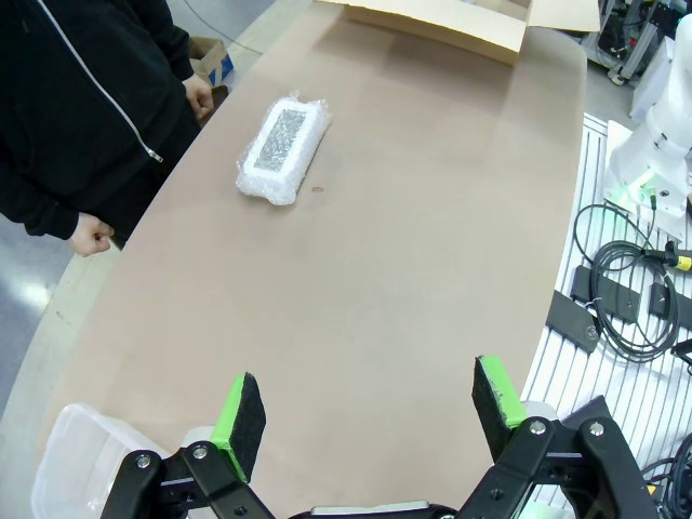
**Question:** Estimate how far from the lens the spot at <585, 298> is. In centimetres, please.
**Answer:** 59.3 centimeters

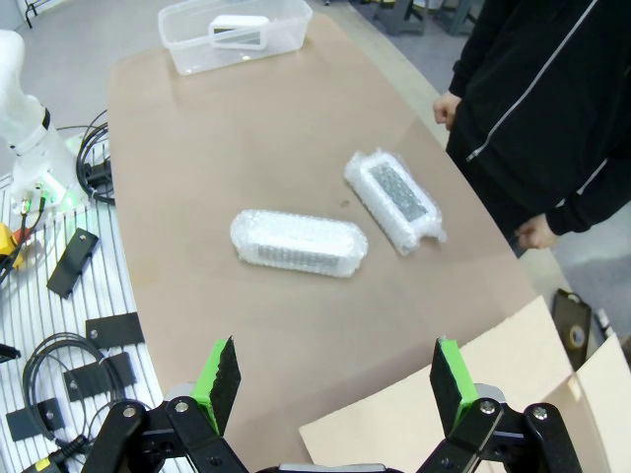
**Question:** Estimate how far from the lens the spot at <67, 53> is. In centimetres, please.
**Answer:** 206.2 centimeters

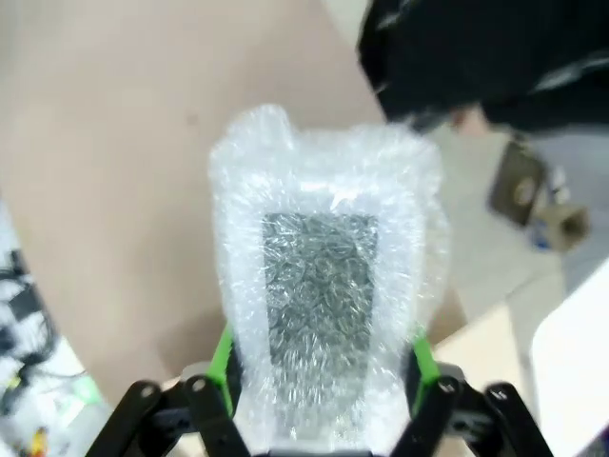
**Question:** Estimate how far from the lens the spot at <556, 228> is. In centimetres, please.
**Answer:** 131.9 centimeters

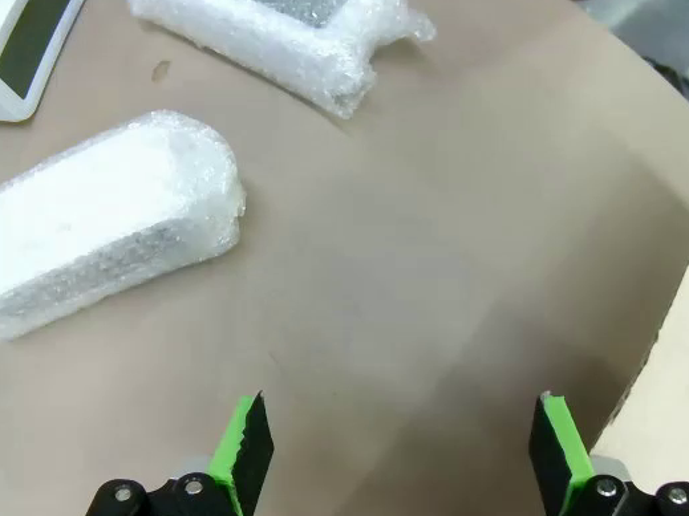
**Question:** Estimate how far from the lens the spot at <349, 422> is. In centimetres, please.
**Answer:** 24.2 centimeters

